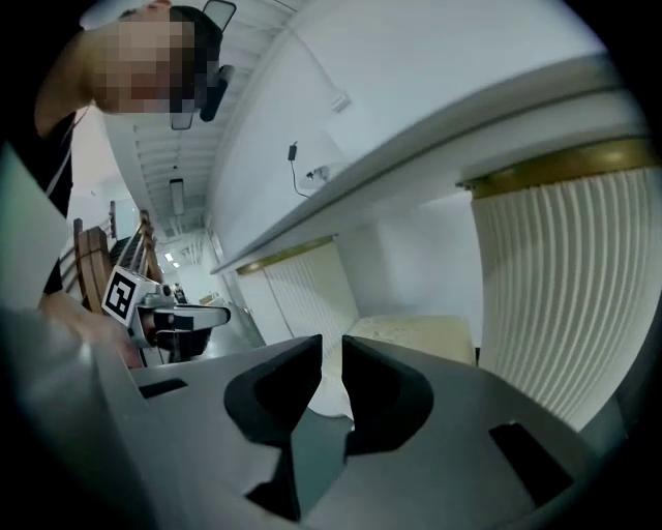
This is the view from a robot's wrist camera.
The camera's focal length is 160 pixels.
depth of point column 290, row 123
I need it in centimetres. Format: JSON
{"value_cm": 76.2}

How far off is point column 246, row 213 from whoever took this picture (centimetres)? Format: JSON
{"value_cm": 145.8}

Could you estimate how far point column 331, row 287 is from the camera (centimetres)? Format: JSON
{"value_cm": 51.6}

please estimate depth for point column 308, row 303
I need it in centimetres. Format: JSON
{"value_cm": 46.2}

